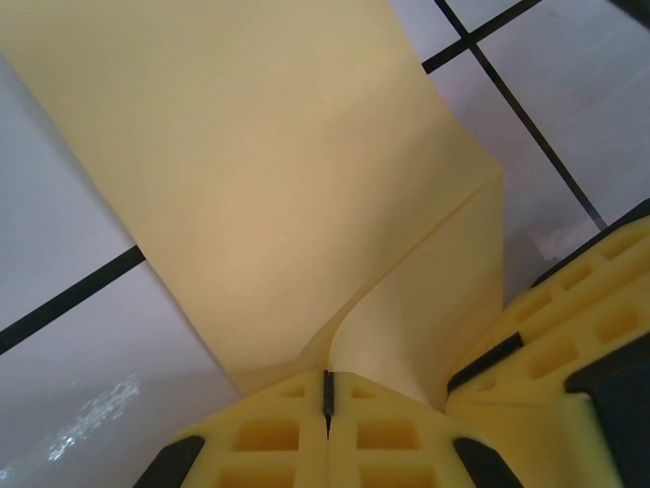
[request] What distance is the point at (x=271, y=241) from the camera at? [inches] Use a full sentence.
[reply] The point at (x=271, y=241) has a depth from the camera of 3.9 inches.
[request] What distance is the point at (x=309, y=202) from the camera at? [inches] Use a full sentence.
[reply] The point at (x=309, y=202) has a depth from the camera of 4.1 inches.
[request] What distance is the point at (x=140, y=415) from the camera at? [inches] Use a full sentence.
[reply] The point at (x=140, y=415) has a depth from the camera of 3.3 inches.
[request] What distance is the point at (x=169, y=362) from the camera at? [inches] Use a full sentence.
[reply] The point at (x=169, y=362) has a depth from the camera of 3.5 inches.
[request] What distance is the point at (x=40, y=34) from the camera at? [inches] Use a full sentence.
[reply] The point at (x=40, y=34) has a depth from the camera of 3.6 inches.
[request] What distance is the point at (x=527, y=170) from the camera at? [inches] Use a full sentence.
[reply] The point at (x=527, y=170) has a depth from the camera of 5.0 inches.
